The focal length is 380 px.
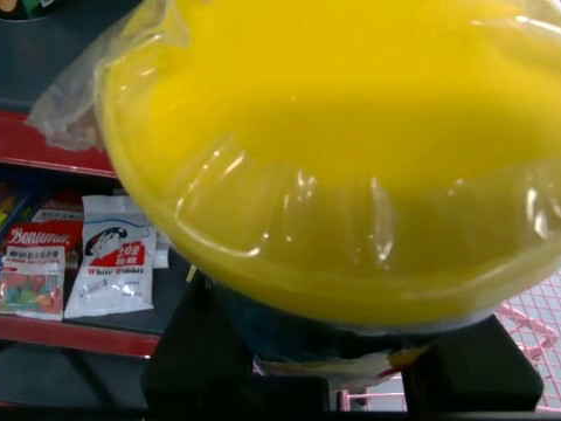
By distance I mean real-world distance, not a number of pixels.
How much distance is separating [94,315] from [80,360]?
42.7 centimetres

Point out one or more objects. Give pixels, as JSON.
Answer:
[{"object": "yellow-lidded can", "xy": [358, 152]}]

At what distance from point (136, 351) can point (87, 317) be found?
9.6 cm

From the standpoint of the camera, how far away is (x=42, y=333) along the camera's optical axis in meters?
0.623

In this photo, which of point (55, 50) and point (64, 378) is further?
point (64, 378)

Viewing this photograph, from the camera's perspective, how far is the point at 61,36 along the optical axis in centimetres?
37.7

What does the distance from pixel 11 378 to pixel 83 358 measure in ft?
0.531

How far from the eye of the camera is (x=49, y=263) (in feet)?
2.094

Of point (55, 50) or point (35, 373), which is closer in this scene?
point (55, 50)

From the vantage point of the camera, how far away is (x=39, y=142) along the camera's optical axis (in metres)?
0.298

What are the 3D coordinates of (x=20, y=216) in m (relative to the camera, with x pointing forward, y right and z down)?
(0.708, -0.477, 0.012)

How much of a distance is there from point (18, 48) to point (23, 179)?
1.597ft

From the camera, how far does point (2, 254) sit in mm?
665

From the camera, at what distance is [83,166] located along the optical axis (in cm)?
30.3

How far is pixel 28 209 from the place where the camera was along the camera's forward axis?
2.371ft

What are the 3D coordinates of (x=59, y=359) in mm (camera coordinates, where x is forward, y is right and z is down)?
(945, -543, 366)

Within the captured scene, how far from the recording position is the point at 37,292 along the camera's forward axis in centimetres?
62.5
